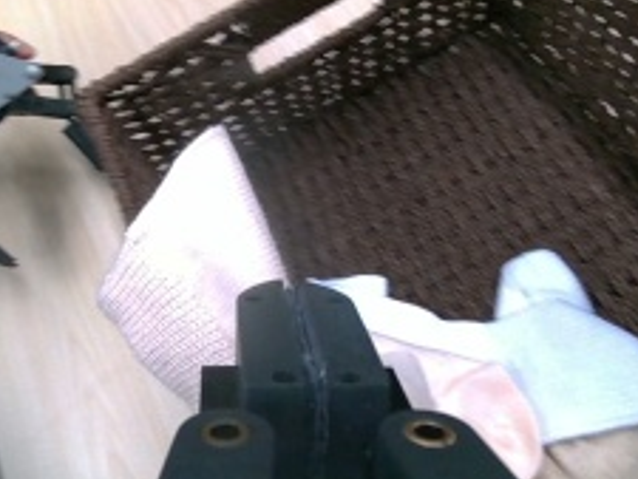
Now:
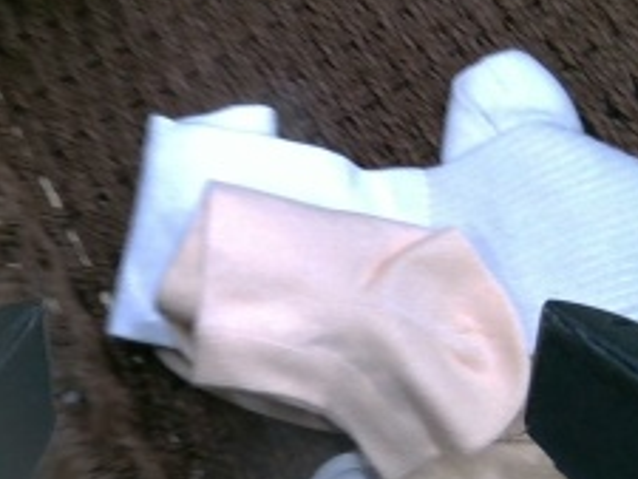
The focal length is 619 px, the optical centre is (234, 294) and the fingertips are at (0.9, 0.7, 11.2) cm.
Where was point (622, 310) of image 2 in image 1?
[602, 420]
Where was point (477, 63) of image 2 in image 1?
[520, 256]
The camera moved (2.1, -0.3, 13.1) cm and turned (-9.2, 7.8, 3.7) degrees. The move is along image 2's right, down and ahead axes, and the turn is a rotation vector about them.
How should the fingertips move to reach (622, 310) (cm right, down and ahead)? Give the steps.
In image 1: (602, 420)
Lens distortion: small
With the camera's turn undone = (602, 420) rotated by (9.2, -7.8, -3.7) degrees = (495, 295)
Disparity in x = 495 - 622 = -127 px
Pixels from centre = 495 - 234 = 261 px
Depth = (focal length * move right - pixels from centre * move ahead) / disparity = (619 * 2.1 - 261 * 13.1) / (-127) = (1299.9 - 3419.1) / (-127) = -2119.2 / (-127) = 16.7 cm
Right of the camera = (x - centre x) * depth / focal length = (622 - 234) * 16.7 / 619 = 10.5 cm
Down from the camera = (y - centre y) * depth / focal length = (310 - 294) * 16.7 / 619 = 0.4 cm
Offset = (right, down, depth) - fingertips = (10.5, 0.4, 16.7) - (0.9, 0.7, 11.2) = (9.6, -0.3, 5.5) cm
Between the fingers? no
